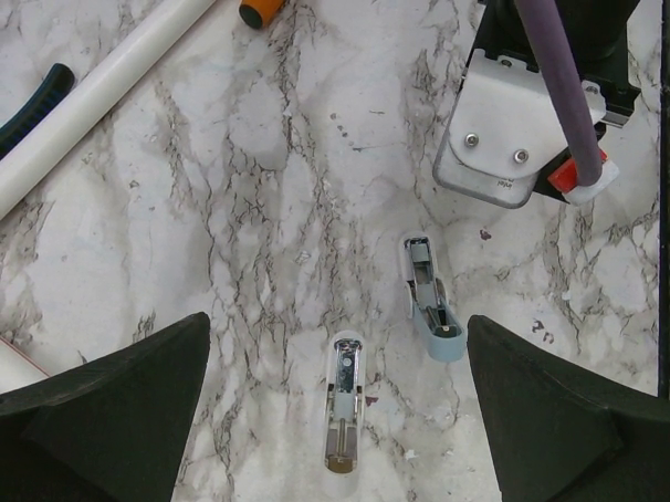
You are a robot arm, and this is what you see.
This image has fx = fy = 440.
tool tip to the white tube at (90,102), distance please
30.7 centimeters
